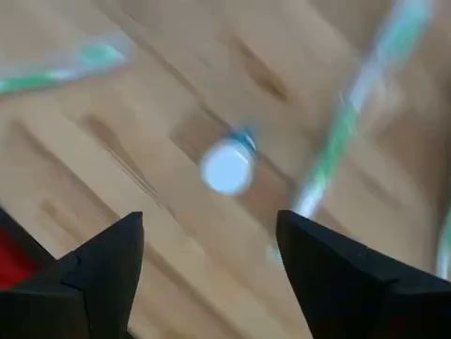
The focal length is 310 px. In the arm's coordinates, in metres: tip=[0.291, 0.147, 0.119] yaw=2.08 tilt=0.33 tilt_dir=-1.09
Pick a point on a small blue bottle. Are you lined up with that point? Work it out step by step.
Small blue bottle: pixel (229, 168)
Spot straight below the gripper: (235, 182)
Error right in the picture ≈ -0.003 m
Error up in the picture ≈ 0.006 m
Picture right, in the arm's axes = (cos(yaw), sin(yaw)) = (cos(2.08), sin(2.08)) = (-0.487, 0.873)
Picture up, in the arm's axes = (-sin(yaw), cos(yaw)) = (-0.873, -0.487)
Move = error right · picture right + error up · picture up = -0.003 · (-0.487, 0.873) + 0.006 · (-0.873, -0.487) = (-0.004, -0.006) m
Goal = tip + move = (0.291, 0.147) + (-0.004, -0.006) = (0.287, 0.141) m
Length of the move = √((-0.004)² + (-0.006)²) = 0.007 m
Lined up (within 0.02 m)? 0.007 < 0.02, so yes
